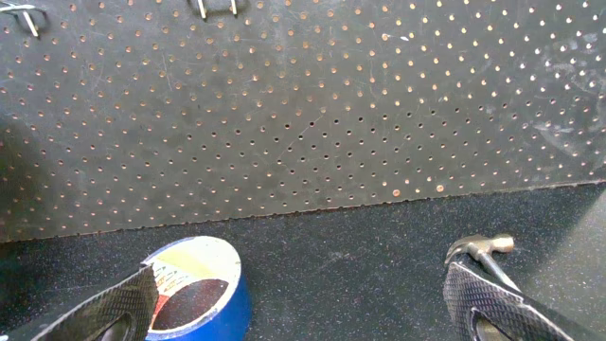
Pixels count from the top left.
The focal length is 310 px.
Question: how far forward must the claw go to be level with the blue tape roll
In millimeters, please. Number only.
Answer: 59

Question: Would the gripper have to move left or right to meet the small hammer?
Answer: right

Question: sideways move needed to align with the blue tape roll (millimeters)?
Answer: 54 left

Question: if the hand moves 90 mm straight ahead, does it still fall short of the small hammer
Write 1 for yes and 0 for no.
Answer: 1

